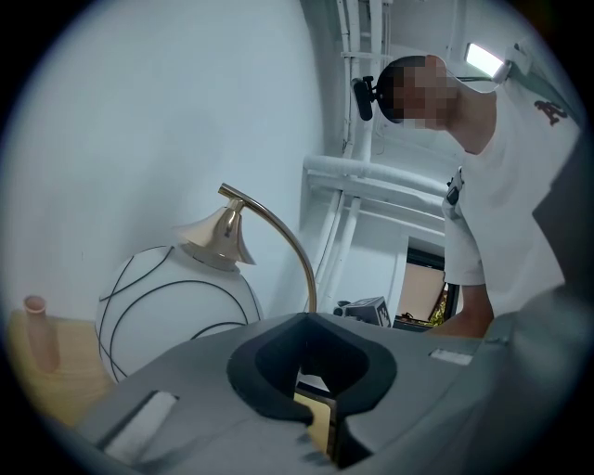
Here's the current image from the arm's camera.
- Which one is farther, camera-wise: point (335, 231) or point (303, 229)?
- Point (303, 229).
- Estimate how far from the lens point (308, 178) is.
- 135cm.
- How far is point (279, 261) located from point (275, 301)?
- 41cm.
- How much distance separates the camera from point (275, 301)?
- 128cm.
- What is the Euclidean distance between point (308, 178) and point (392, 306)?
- 148cm.
